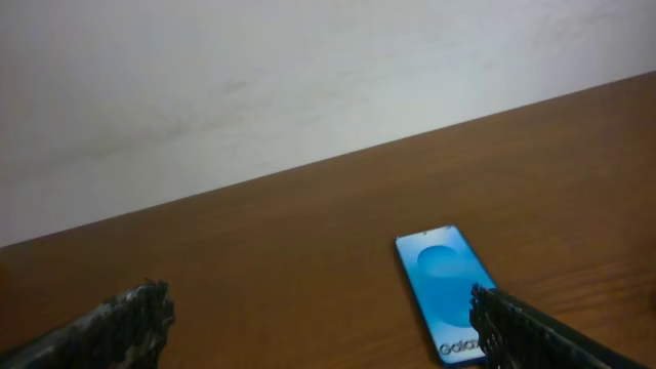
Prompt: Depth to the phone at pixel [445, 270], please. [m] Number only.
Response: 0.343

Prompt: Side offset from my fingertips to the phone at pixel [445, 270]? [m]
Response: right by 0.121

